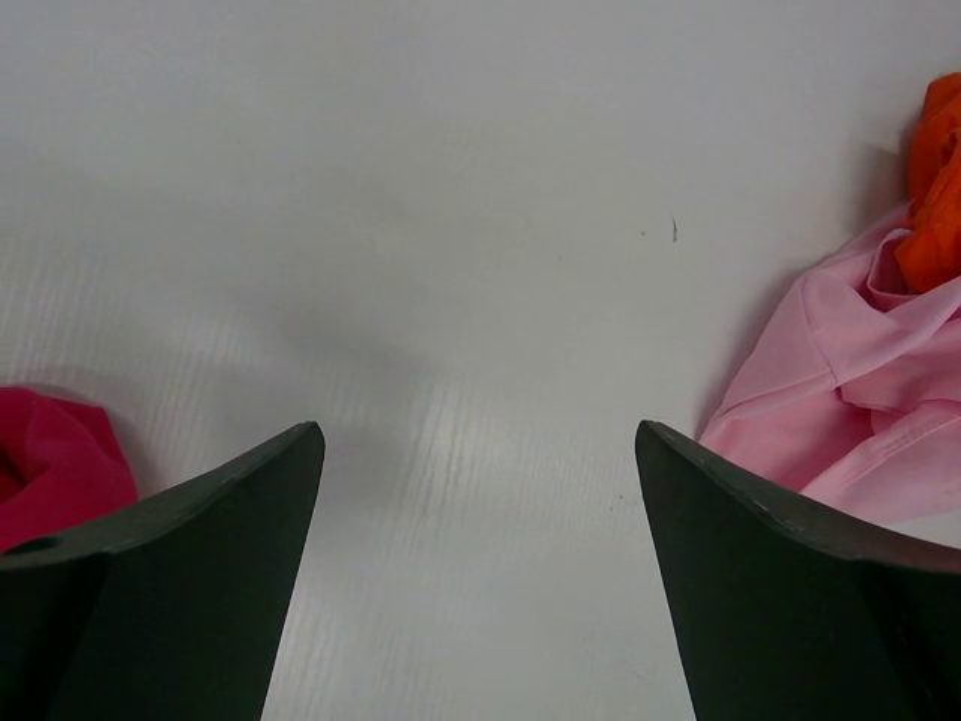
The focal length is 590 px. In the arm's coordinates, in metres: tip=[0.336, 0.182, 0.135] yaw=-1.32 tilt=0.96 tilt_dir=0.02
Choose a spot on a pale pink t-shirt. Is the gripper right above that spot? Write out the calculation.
Pale pink t-shirt: at (843, 406)
Spot straight below the gripper: (398, 419)
Error right in the picture ≈ 0.262 m
Error up in the picture ≈ 0.001 m
Picture right, in the arm's axes = (cos(yaw), sin(yaw)) = (cos(-1.32), sin(-1.32)) = (0.248, -0.969)
Picture up, in the arm's axes = (-sin(yaw), cos(yaw)) = (0.969, 0.248)
Move = error right × picture right + error up × picture up = 0.262 × (0.248, -0.969) + 0.001 × (0.969, 0.248) = (0.066, -0.254) m
New position = tip + move = (0.336, 0.182) + (0.066, -0.254) = (0.402, -0.072) m
Distance to move = √(0.066² + (-0.254)²) = 0.262 m
Lined up (within 0.02 m)? 0.262 ≥ 0.02, so no
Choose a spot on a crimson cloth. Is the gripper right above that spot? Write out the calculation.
Crimson cloth: at (65, 472)
Spot straight below the gripper: (398, 419)
Error right in the picture ≈ -0.113 m
Error up in the picture ≈ -0.012 m
Picture right, in the arm's axes = (cos(yaw), sin(yaw)) = (cos(-1.32), sin(-1.32)) = (0.248, -0.969)
Picture up, in the arm's axes = (-sin(yaw), cos(yaw)) = (0.969, 0.248)
Move = error right × picture right + error up × picture up = -0.113 × (0.248, -0.969) + (-0.012) × (0.969, 0.248) = (-0.040, 0.107) m
New position = tip + move = (0.336, 0.182) + (-0.040, 0.107) = (0.296, 0.289) m
Distance to move = √((-0.040)² + 0.107²) = 0.114 m
Lined up (within 0.02 m)? 0.114 ≥ 0.02, so no
